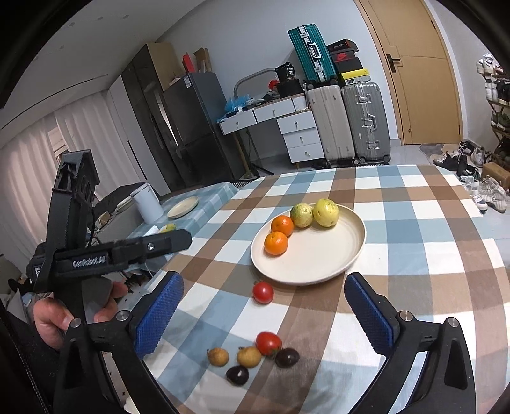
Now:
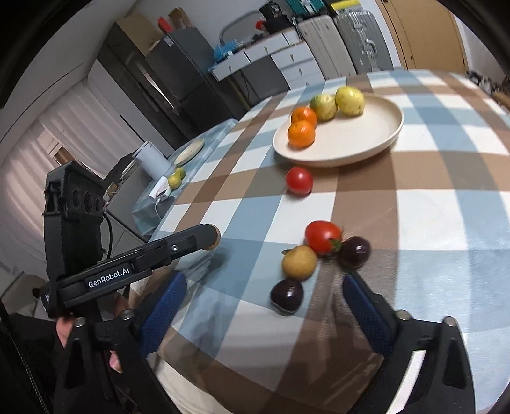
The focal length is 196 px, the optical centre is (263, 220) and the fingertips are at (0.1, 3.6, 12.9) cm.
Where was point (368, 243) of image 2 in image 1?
[298, 353]
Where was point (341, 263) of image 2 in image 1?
[276, 362]
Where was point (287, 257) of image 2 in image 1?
[241, 353]
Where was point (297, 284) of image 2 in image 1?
[245, 369]
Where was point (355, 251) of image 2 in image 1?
[286, 359]
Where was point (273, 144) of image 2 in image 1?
[252, 246]
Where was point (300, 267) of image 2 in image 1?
[248, 361]
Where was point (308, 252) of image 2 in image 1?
[255, 352]
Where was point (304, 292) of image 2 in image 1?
[249, 375]
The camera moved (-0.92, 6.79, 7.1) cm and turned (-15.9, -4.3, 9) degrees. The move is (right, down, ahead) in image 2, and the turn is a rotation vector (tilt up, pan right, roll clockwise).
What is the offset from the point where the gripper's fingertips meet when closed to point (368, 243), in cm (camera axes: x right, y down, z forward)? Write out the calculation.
Same point in image 1: (298, 353)
Lens distortion: noticeable, but triangulation still works here
Corrected for the turn = (298, 353) rotated by (15.9, 4.3, -9) degrees = (322, 279)
Parallax in x = 322 − 368 = -46 px
Pixels from centre = 322 − 263 = 59 px
Depth = (focal length × move right − pixels from centre × move ahead) / parallax = (196 × (-0.92) − 59 × 7.1) / (-46) = (-180.32 − 418.9) / (-46) = -599.22 / (-46) = 13.0 cm
Right of the camera ≈ 7.8 cm
Down from the camera ≈ 1.7 cm
Offset = (right, down, depth) − fingertips = (7.8, 1.7, 13.0) − (0.1, 3.6, 12.9) = (7.7, -1.9, 0.1) cm
Between the fingers? no
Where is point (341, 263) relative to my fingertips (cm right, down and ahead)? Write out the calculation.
Same point in image 1: (276, 362)
Lens distortion: too large to triangulate
Estimated depth ≈ 14.2 cm
Right of the camera ≈ 6.1 cm
Down from the camera ≈ 3.4 cm
Offset = (right, down, depth) − fingertips = (6.1, 3.4, 14.2) − (0.1, 3.6, 12.9) = (6.0, -0.2, 1.3) cm
Between the fingers? no
